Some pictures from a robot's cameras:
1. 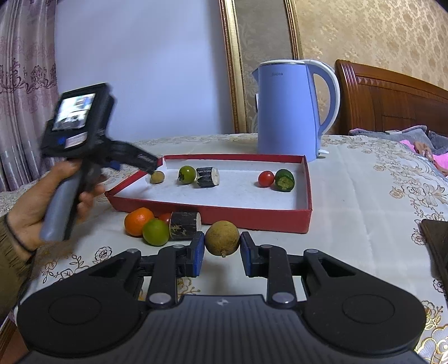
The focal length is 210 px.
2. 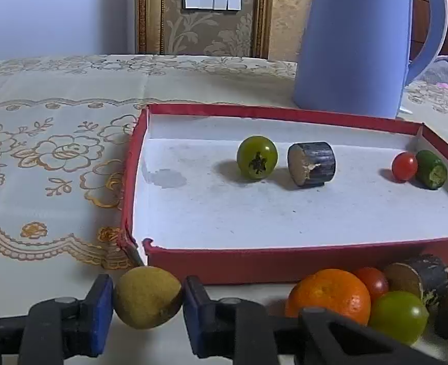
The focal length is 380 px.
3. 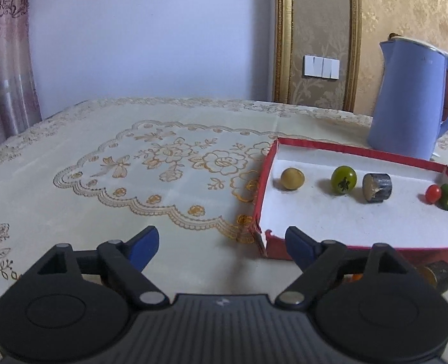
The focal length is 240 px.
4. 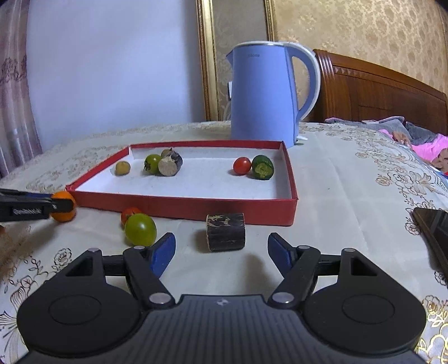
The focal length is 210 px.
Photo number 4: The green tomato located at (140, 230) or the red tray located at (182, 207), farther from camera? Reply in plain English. The red tray, by depth.
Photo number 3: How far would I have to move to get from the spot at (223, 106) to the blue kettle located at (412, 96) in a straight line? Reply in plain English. Just about 44.5 cm.
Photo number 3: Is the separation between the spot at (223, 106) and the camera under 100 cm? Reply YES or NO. YES
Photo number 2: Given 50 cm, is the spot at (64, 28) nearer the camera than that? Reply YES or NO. NO
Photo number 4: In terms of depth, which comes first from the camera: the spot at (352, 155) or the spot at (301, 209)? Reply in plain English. The spot at (301, 209) is in front.
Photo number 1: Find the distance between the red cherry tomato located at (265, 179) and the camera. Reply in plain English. Close to 34.0 cm.
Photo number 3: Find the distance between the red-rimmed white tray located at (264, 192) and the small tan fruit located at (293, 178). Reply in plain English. Roughly 5.4 cm in a straight line.
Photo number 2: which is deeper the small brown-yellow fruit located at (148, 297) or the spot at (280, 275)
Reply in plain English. The spot at (280, 275) is the farther one.
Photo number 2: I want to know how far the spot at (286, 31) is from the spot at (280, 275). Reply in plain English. Around 111.8 cm.
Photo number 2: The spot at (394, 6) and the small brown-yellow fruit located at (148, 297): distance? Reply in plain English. Somewhere around 43.7 cm.
